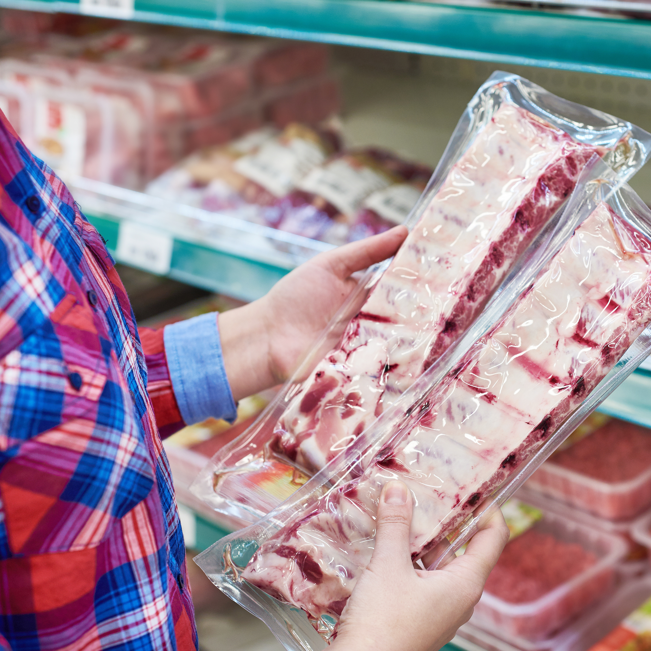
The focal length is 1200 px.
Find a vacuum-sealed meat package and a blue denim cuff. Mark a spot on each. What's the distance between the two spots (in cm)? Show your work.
Vacuum-sealed meat package: at (427, 280), depth ≈ 95.3 cm
Blue denim cuff: at (199, 369), depth ≈ 104.9 cm
Offset across the image ≈ 21.6 cm
Depth offset = 104.9 - 95.3 = 9.6 cm
Total distance = √(offset across the image² + depth offset²) = √(21.6² + 9.6²) = 23.6 cm
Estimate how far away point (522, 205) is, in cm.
94.3
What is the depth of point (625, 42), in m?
1.01
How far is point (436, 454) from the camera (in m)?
0.87
